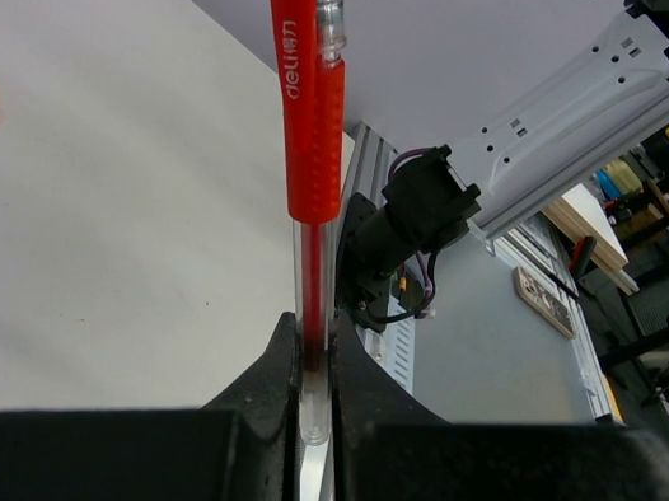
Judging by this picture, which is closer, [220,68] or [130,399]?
[130,399]

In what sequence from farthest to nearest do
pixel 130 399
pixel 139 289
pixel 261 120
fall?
1. pixel 261 120
2. pixel 139 289
3. pixel 130 399

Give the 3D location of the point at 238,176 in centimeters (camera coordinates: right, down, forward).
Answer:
(-9.8, -7.5, 50.6)

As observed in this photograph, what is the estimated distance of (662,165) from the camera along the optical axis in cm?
434.9

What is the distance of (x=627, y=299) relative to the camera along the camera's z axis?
445.4 centimetres

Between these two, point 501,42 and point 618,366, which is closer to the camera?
point 501,42

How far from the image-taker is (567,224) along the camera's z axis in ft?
3.61

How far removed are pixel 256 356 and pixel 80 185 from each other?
0.19 m

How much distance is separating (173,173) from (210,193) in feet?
0.12

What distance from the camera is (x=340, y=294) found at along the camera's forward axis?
0.50 metres

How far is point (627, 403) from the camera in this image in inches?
135.58

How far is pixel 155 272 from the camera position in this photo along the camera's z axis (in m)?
0.37

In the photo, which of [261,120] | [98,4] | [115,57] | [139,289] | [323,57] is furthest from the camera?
[261,120]

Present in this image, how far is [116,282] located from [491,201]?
2.169 ft

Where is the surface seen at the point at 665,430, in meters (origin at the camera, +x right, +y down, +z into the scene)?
(2.433, 1.323, 3.663)

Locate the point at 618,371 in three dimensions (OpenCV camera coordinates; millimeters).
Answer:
(2081, 890, 3659)

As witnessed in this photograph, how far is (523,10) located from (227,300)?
0.56 meters

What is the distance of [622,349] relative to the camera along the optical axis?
3590mm

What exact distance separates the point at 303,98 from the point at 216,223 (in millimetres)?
381

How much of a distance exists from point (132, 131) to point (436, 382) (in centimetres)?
39.1

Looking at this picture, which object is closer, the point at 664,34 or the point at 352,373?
the point at 352,373

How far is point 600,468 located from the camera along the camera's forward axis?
32 millimetres

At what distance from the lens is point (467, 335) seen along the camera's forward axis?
635mm
